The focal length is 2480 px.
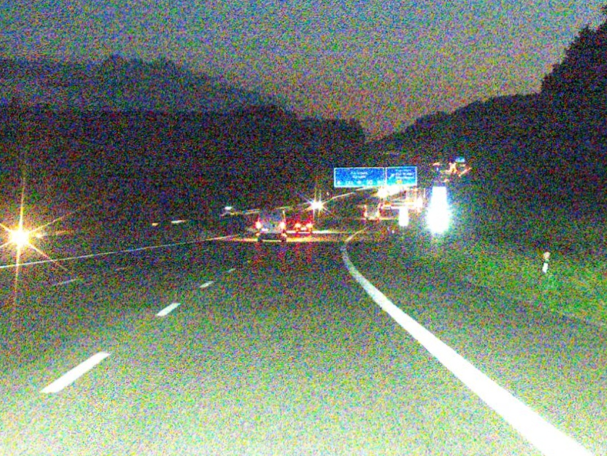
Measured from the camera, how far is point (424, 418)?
19387 mm

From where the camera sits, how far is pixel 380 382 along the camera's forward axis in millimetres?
23533

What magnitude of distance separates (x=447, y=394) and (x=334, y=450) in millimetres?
5430

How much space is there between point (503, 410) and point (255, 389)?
3.07 meters

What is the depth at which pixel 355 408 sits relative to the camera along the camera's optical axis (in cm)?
2022

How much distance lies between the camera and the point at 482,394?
72.0 ft

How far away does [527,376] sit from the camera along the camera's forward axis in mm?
24534

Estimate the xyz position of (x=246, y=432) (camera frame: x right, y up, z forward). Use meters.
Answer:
(-0.41, -1.47, 17.89)

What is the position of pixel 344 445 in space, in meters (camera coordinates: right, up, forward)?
(0.28, -1.47, 16.89)

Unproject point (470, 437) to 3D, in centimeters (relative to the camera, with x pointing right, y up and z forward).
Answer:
(119, -149, 1769)

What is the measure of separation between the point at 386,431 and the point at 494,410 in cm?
232

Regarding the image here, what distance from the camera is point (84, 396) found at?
21.1 meters

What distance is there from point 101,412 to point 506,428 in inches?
125

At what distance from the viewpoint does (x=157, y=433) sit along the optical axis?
17814mm

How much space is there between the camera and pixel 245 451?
54.1 ft

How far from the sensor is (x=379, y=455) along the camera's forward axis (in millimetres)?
16215
